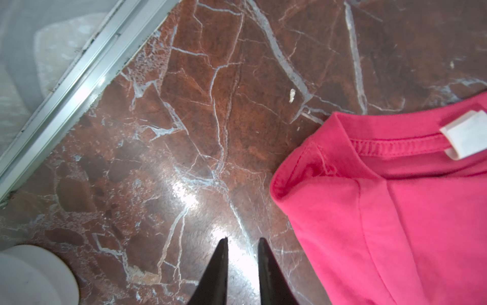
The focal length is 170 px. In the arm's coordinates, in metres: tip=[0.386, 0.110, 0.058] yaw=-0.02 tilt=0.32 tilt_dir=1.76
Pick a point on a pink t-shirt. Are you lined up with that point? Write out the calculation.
Pink t-shirt: at (384, 207)
Where the gripper would land: (245, 206)
Offset right in the image ≈ 0.101 m
Offset up in the image ≈ 0.009 m
Image right, in the arm's axes = (cos(yaw), sin(yaw)) = (cos(-0.02), sin(-0.02)) = (1.000, -0.020)
Image up, in the arm's axes = (-sin(yaw), cos(yaw)) = (0.020, 1.000)
Move = offset right × image right + offset up × image up = 0.101 × (1.000, -0.020) + 0.009 × (0.020, 1.000) = (0.101, 0.007) m
New position = tip + move = (0.386, 0.110) + (0.101, 0.007) = (0.487, 0.117) m
Distance to move = √(0.101² + 0.007²) = 0.101 m
Lined up (within 0.02 m)? 0.101 ≥ 0.02, so no
